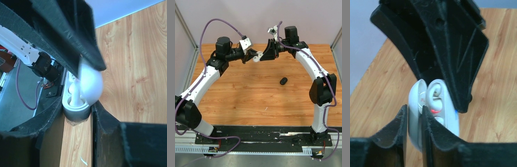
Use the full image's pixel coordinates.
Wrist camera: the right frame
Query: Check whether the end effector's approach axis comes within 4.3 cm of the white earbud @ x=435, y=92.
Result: Yes
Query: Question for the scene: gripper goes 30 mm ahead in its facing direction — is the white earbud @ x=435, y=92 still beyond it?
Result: No
